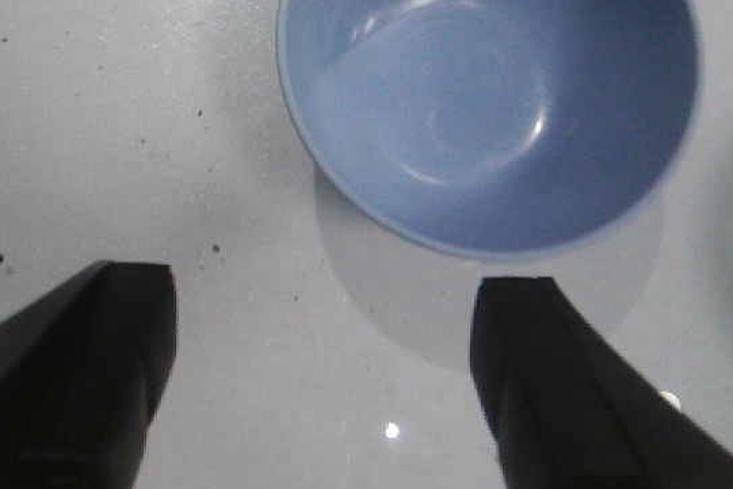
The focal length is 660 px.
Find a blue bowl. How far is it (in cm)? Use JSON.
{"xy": [487, 34], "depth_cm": 26.3}
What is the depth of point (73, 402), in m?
0.08
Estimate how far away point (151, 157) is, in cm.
25.3
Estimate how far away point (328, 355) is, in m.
0.24
